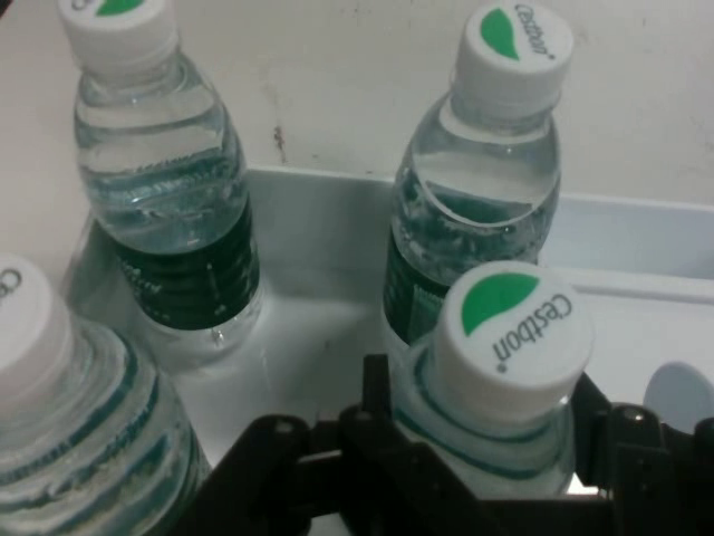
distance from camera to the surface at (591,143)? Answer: 43.8 cm
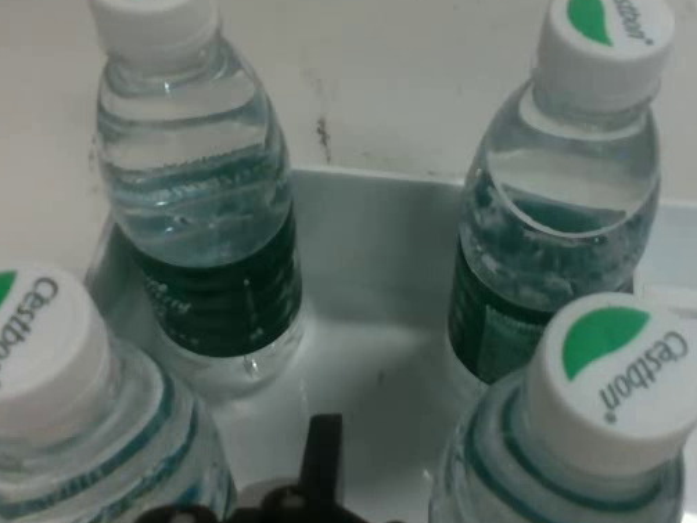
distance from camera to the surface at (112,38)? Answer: 22.1 cm
